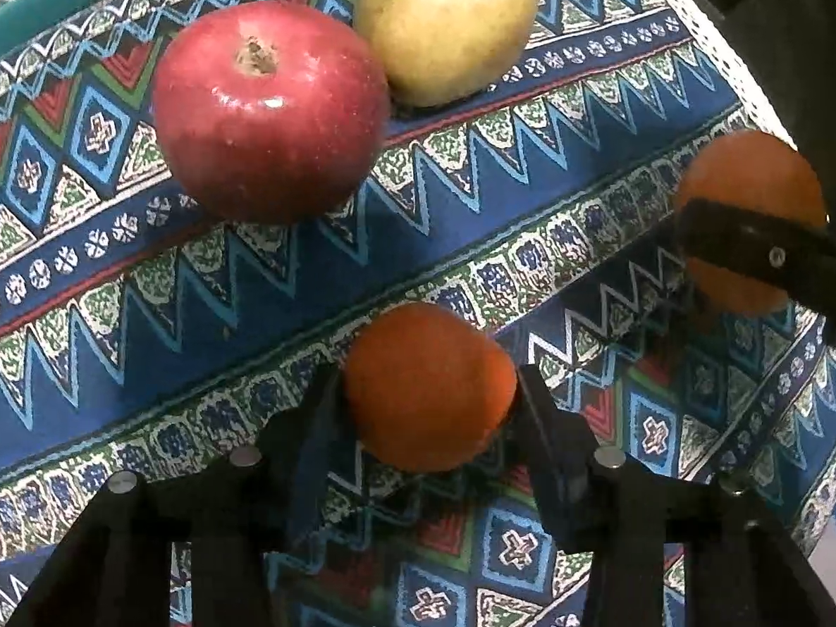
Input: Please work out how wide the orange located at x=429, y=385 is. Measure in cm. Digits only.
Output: 4.2
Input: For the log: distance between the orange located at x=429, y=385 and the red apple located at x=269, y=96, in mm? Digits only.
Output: 80
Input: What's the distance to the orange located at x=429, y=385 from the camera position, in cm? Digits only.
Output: 9.8
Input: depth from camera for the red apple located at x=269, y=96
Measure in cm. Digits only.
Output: 9.6
